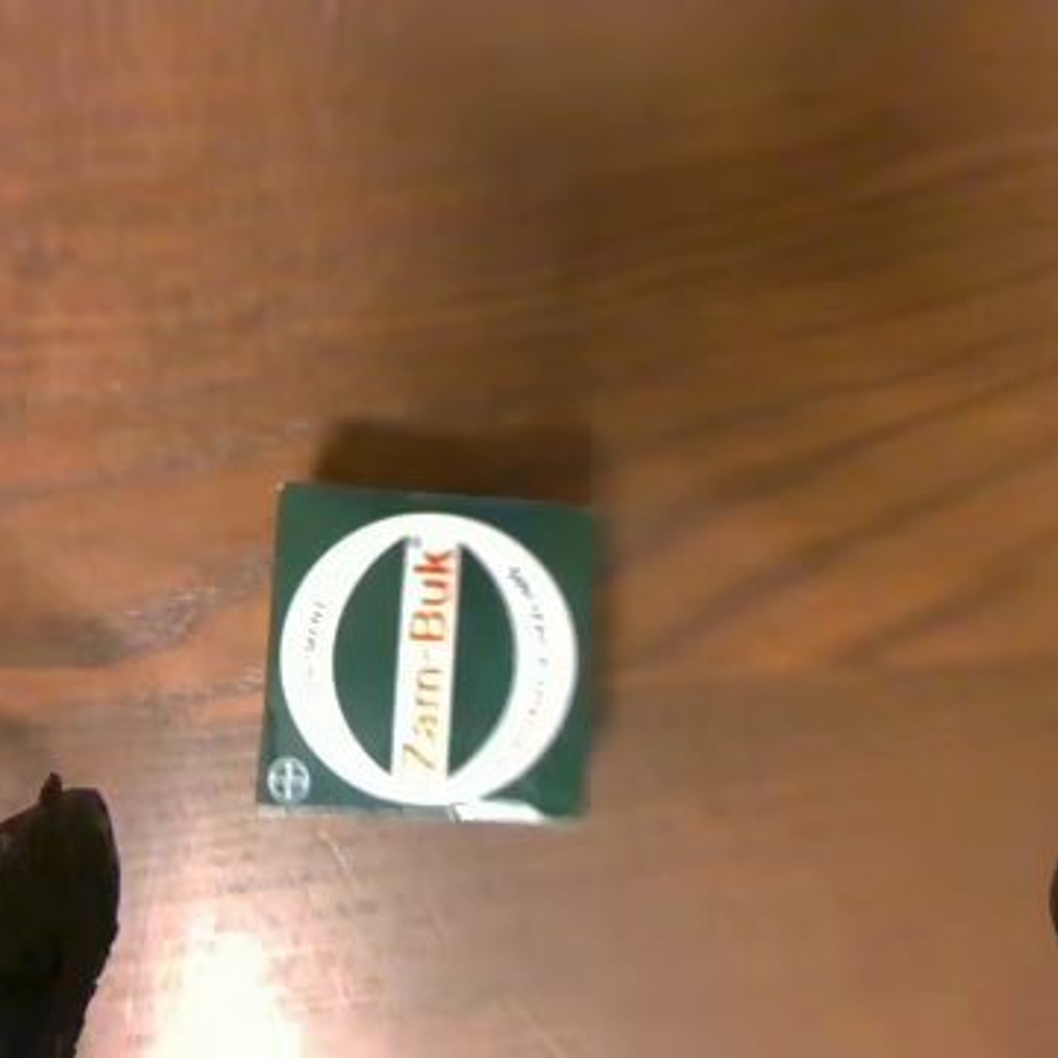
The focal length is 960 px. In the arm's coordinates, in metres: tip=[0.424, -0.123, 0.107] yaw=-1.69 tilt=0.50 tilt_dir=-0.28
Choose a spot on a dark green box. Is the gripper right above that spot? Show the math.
Dark green box: pixel (430, 674)
Going straight down, the gripper lands at: (542, 737)
Gap right in the picture ≈ -0.022 m
Gap up in the picture ≈ 0.013 m
Picture right, in the arm's axes = (cos(yaw), sin(yaw)) = (cos(-1.69), sin(-1.69)) = (-0.119, -0.993)
Picture up, in the arm's axes = (-sin(yaw), cos(yaw)) = (0.993, -0.119)
Move = gap right × picture right + gap up × picture up = -0.022 × (-0.119, -0.993) + 0.013 × (0.993, -0.119) = (0.016, 0.020) m
Target = tip + move = (0.424, -0.123) + (0.016, 0.020) = (0.440, -0.103) m
Length of the move = √(0.016² + 0.020²) = 0.026 m
Lined up (within 0.02 m)? 0.026 ≥ 0.02, so no
